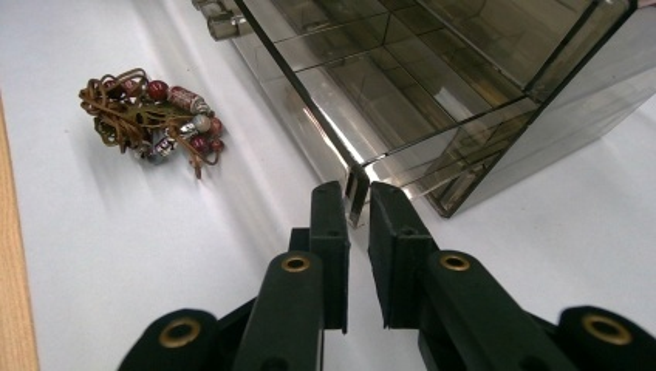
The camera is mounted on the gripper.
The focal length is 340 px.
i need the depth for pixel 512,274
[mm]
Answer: 149 mm
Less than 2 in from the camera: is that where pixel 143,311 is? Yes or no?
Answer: no
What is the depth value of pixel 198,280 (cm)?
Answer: 13.2 cm
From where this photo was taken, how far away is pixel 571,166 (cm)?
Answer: 19.1 cm
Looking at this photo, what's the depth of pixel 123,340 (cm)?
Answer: 11.8 cm
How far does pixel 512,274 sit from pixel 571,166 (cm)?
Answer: 8.7 cm
